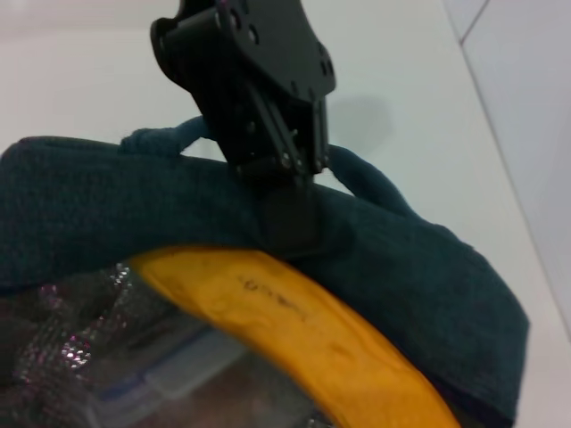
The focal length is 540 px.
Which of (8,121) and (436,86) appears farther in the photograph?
(436,86)

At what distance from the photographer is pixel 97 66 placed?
44.4cm

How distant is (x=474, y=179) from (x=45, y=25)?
39.5 centimetres

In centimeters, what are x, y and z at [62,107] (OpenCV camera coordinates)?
(-17.3, -8.2, 41.4)

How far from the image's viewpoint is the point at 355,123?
494 millimetres

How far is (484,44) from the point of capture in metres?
0.546

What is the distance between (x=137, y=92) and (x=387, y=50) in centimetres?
26.8

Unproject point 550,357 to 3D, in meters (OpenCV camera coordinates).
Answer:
(0.198, 0.109, 0.419)

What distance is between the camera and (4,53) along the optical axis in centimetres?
42.3

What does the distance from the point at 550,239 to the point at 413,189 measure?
0.120 metres

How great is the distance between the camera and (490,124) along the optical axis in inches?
21.15

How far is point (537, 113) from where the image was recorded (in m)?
0.472

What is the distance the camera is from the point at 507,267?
45.5 cm

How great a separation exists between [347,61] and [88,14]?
0.241 m

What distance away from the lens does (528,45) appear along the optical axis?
484 millimetres

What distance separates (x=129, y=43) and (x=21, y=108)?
0.112m

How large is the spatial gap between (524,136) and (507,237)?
94 mm

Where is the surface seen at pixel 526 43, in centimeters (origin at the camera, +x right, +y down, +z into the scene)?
(20.9, -15.4, 48.6)

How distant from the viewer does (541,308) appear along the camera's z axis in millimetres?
441
